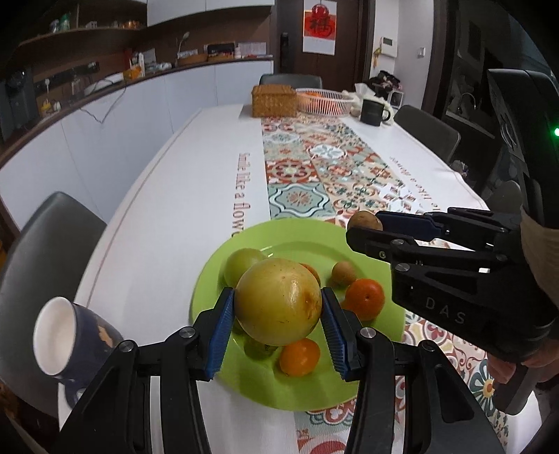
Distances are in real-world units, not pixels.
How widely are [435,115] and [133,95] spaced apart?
2.29m

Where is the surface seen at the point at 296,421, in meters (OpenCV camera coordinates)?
(0.017, 0.163, 0.138)

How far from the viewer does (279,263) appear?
107 mm

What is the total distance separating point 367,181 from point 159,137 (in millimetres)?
1547

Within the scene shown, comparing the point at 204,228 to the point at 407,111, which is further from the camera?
the point at 407,111

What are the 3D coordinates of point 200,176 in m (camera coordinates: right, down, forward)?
(-0.153, -0.123, 0.401)

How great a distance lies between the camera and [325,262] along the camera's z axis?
0.828 feet

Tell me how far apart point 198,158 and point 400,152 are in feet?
1.83

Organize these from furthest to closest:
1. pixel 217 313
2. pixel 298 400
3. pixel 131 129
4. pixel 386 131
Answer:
pixel 131 129, pixel 386 131, pixel 298 400, pixel 217 313

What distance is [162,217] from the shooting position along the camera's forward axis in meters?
0.32

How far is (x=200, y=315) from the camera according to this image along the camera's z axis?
0.296 ft

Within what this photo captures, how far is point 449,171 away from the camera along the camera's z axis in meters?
0.48

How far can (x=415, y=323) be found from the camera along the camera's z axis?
197 millimetres

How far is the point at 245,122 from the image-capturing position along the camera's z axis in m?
0.64

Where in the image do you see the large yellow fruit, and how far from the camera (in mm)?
(278, 301), 94 mm

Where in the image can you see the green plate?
[314, 244]

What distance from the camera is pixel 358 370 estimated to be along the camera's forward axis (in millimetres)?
63

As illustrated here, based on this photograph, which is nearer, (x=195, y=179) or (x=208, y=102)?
(x=195, y=179)

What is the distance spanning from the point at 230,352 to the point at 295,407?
76 mm
